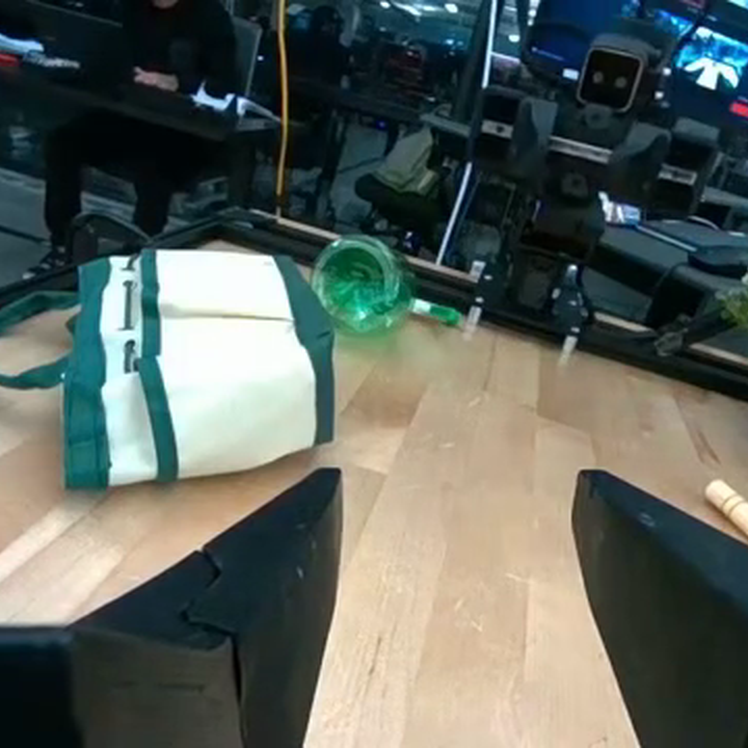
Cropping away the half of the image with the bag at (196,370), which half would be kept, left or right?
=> right
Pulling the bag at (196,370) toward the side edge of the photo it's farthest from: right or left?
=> right
